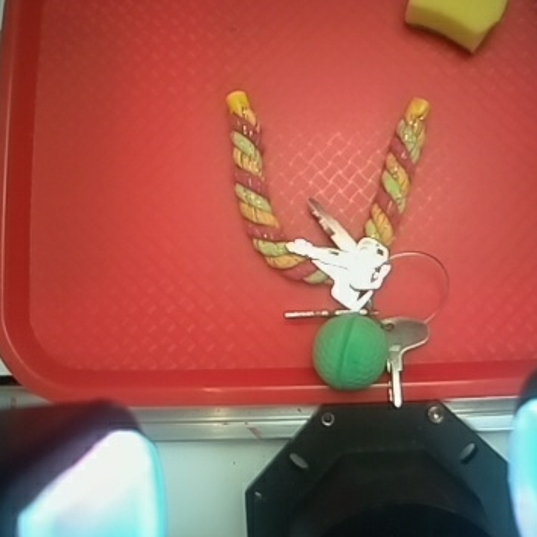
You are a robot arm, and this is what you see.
If the green dimpled ball were slid sideways to the farther side edge of the photo, which edge would it reach, left or right?

Left.

Reading the image from its top edge downward, does the silver keys located at column 351, row 268 come after the green dimpled ball?

No.

